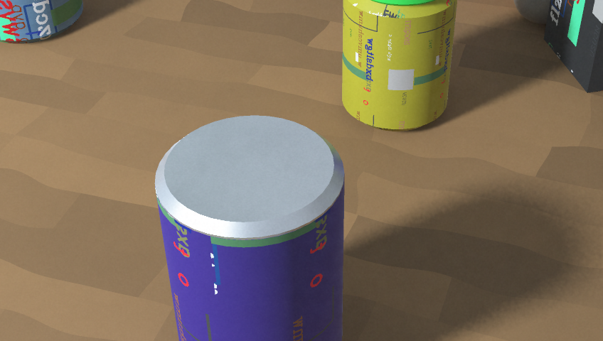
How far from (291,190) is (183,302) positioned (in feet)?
0.227

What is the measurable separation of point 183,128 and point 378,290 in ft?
0.579

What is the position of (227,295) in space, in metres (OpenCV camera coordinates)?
(-0.028, 0.048, 0.349)

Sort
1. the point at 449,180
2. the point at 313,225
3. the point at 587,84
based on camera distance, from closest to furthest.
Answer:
the point at 313,225 → the point at 449,180 → the point at 587,84

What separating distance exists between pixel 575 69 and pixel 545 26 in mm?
66

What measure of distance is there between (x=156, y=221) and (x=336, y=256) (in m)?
0.159

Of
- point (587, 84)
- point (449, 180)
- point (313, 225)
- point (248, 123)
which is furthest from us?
point (587, 84)

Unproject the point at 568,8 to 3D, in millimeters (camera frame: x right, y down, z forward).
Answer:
(172, -105, 588)

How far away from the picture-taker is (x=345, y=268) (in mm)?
465

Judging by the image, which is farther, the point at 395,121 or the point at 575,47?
the point at 575,47

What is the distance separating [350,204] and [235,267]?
17.3 centimetres

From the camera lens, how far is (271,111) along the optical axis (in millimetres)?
572

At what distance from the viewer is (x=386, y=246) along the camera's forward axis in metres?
0.477

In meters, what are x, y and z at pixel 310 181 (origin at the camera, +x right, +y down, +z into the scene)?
(0.003, 0.004, 0.347)

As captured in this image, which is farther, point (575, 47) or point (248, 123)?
point (575, 47)

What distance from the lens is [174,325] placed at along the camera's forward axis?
1.434ft

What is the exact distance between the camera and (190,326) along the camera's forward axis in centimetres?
37.6

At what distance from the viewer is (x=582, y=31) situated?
22.64 inches

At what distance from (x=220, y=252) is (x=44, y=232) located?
188mm

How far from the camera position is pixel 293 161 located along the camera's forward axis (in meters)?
0.356

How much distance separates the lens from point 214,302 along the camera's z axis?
1.163ft

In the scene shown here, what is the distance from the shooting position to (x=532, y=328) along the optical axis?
43.1 centimetres
